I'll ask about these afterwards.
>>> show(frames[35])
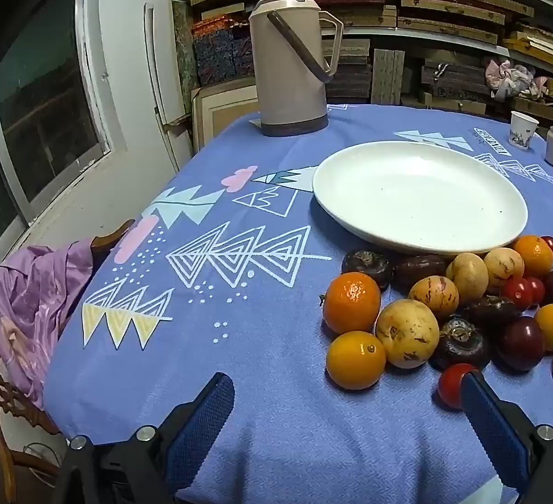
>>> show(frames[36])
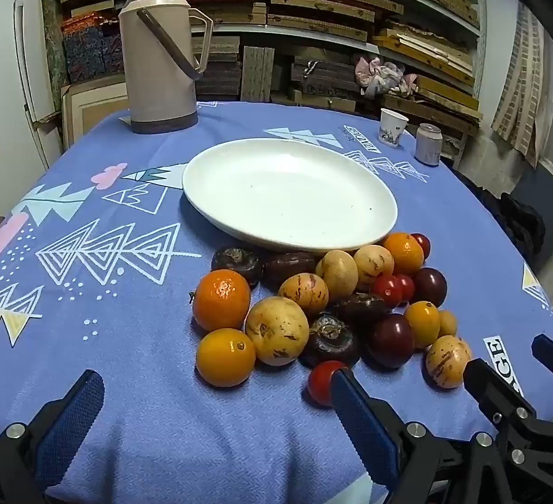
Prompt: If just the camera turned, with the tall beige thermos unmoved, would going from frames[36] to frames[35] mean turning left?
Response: Yes.

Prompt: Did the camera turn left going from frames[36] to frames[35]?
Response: Yes.

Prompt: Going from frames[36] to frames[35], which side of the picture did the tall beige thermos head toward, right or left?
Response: Right.

